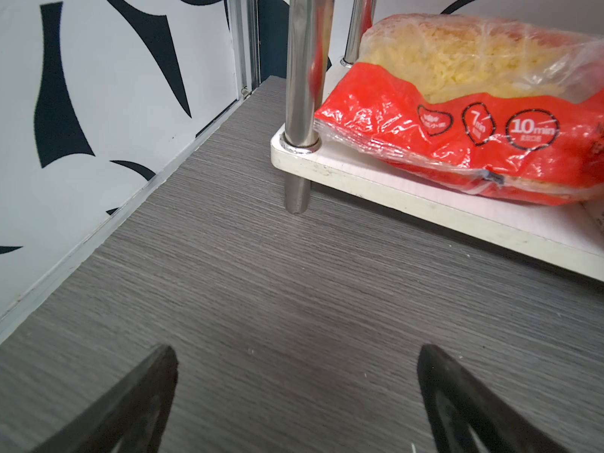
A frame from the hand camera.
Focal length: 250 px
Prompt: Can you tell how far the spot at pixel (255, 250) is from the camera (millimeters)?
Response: 205 millimeters.

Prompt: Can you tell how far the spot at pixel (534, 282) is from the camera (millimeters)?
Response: 208 millimeters.

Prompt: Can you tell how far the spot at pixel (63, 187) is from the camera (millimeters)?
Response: 222 millimeters.

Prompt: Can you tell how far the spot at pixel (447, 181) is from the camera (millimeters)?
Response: 151 millimeters.

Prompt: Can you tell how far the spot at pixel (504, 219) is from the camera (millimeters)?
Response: 155 millimeters.

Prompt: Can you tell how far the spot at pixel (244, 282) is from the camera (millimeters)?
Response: 187 millimeters.

